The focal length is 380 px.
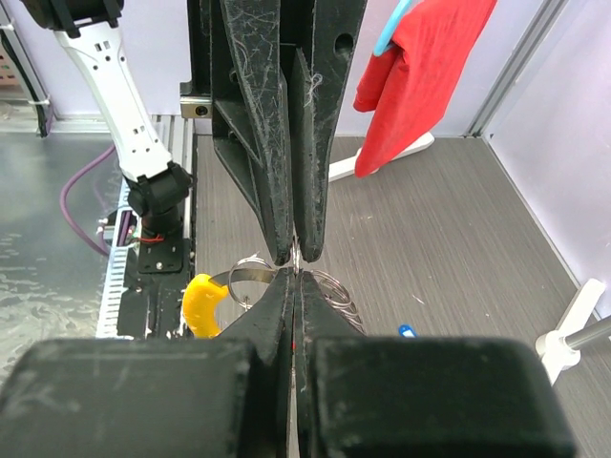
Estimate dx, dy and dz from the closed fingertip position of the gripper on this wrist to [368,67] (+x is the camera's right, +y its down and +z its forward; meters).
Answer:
(0.091, -0.233, 0.334)

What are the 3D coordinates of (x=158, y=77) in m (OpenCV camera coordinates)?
(-0.290, -0.319, 0.763)

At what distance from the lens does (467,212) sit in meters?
0.78

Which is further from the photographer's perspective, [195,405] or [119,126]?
[119,126]

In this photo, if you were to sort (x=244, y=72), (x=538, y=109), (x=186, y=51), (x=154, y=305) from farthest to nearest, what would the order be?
(x=538, y=109)
(x=186, y=51)
(x=154, y=305)
(x=244, y=72)

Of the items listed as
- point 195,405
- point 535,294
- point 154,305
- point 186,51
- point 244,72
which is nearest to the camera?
point 195,405

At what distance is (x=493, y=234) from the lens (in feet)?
2.49

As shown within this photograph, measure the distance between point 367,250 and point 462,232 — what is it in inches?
8.37

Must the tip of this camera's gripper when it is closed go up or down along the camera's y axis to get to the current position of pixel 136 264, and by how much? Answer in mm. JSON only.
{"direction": "down", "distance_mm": 34}

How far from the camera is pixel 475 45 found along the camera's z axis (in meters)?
0.80

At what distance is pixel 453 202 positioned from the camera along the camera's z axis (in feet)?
2.62

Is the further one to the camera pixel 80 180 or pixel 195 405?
pixel 80 180

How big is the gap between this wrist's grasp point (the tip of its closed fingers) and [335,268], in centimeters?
51.6

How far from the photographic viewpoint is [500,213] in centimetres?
79.6

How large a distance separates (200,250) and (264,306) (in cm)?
56.9

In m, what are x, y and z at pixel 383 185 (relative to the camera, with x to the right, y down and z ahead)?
(0.177, -0.102, 0.800)

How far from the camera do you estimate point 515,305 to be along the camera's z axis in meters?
0.66

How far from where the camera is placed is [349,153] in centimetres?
85.1

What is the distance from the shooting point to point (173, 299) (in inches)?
23.10

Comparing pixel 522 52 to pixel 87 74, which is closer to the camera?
pixel 87 74

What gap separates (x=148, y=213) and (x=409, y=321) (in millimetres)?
449

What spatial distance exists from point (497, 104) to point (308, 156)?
947 mm

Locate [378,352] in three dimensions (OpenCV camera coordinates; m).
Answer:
(0.007, 0.011, 0.034)

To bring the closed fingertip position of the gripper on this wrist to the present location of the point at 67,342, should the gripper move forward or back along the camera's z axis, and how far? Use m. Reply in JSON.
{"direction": "back", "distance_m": 0.114}

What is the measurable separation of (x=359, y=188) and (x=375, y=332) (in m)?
0.31

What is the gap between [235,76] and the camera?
0.16 metres

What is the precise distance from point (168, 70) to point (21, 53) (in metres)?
0.25
